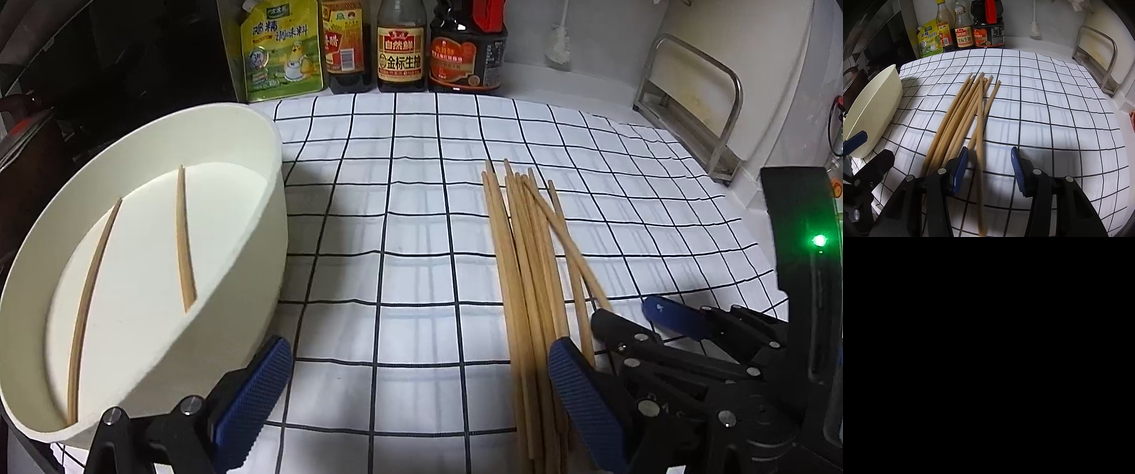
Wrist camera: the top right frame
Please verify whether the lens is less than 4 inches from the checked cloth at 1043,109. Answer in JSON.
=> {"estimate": false}
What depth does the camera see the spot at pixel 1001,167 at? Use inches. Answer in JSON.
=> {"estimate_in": 4.8}
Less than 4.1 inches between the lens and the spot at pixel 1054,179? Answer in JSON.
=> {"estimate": true}
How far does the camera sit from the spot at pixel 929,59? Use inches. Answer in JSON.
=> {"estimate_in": 11.4}
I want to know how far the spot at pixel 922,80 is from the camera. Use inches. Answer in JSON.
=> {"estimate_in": 9.7}
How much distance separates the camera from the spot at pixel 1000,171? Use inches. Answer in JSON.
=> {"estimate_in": 4.7}
